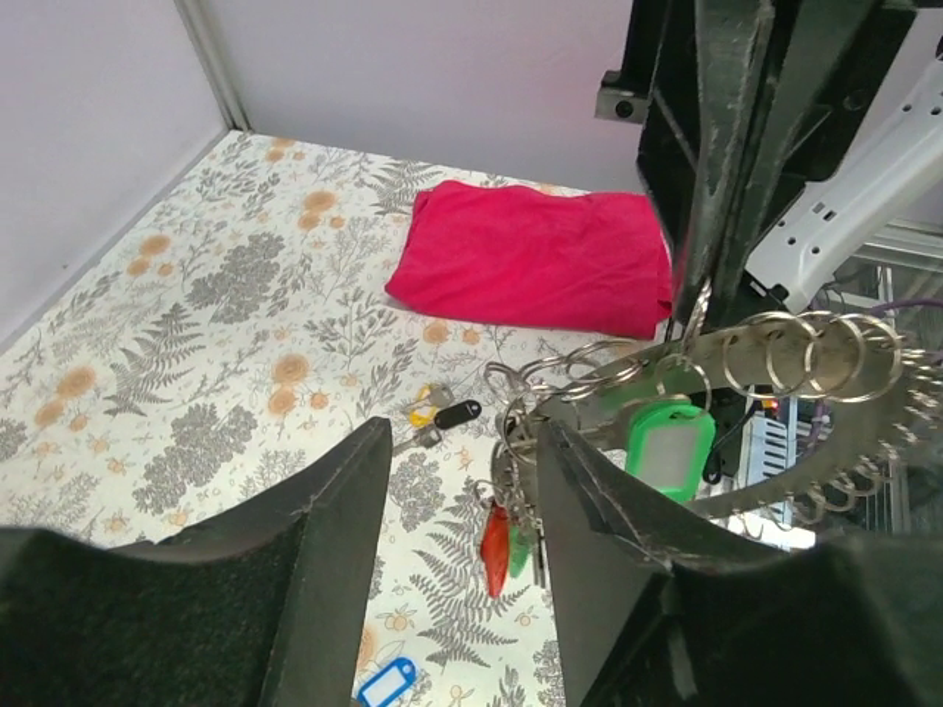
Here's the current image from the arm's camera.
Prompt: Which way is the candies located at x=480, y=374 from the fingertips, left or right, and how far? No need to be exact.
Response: No candies in view.

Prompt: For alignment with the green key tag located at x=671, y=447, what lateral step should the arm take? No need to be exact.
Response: Right 0.05 m.

